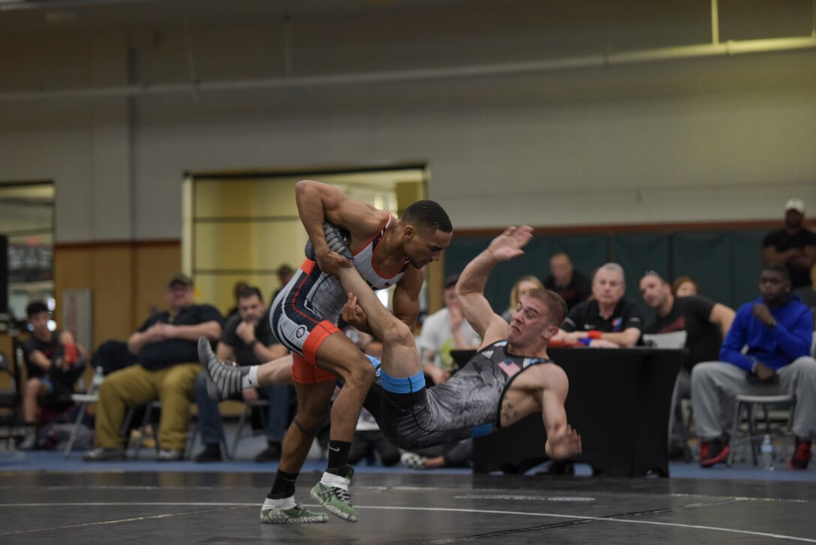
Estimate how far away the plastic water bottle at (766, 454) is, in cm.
1500.0
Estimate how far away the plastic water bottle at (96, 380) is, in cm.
1928.1
